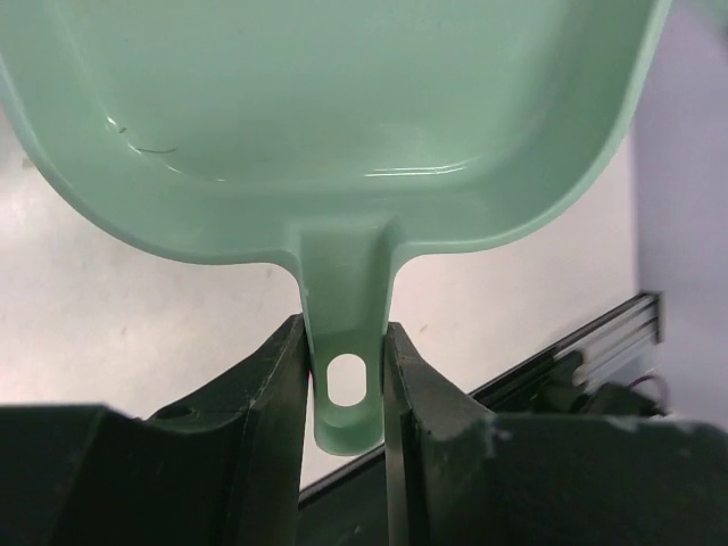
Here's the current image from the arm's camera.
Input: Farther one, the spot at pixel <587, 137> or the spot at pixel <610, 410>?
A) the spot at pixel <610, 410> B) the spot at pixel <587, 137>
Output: A)
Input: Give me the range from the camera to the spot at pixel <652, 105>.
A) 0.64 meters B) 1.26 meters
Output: A)
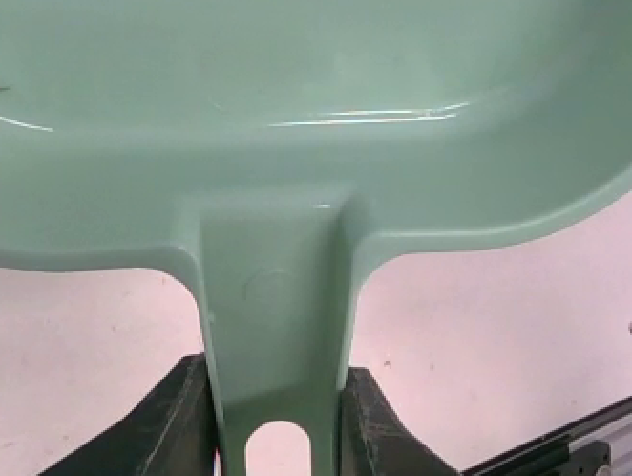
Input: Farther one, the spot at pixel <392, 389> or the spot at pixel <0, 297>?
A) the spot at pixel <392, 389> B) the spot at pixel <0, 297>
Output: A)
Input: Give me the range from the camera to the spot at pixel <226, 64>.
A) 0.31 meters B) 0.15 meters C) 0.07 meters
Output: B)
